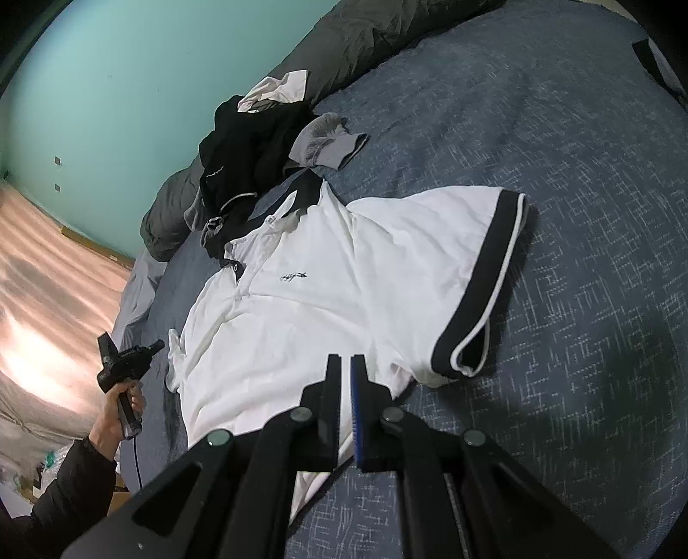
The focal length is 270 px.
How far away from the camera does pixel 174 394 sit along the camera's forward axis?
44.0 centimetres

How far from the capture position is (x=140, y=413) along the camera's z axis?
1.204ft

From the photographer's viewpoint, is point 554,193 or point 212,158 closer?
point 554,193

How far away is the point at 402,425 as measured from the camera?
7.0 centimetres

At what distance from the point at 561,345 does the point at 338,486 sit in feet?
0.589

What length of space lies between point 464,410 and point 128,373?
58.1cm

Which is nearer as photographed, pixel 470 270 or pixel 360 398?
pixel 360 398

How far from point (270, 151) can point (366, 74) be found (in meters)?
0.372

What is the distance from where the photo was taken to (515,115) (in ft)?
0.582

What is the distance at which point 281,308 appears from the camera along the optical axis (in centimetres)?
27.9

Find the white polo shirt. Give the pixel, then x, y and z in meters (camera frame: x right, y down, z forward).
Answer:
[327, 301], at (-0.015, 0.005, 0.232)

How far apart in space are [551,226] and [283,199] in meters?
0.381

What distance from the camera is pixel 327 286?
0.240 meters

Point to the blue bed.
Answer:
(580, 150)

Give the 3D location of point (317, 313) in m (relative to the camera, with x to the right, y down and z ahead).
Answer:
(-0.024, 0.015, 0.236)

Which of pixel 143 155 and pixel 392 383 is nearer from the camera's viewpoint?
pixel 392 383

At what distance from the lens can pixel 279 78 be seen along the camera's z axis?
0.566 m

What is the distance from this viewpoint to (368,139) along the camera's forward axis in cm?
34.3

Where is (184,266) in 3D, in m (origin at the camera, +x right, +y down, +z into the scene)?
(-0.590, -0.109, 0.845)
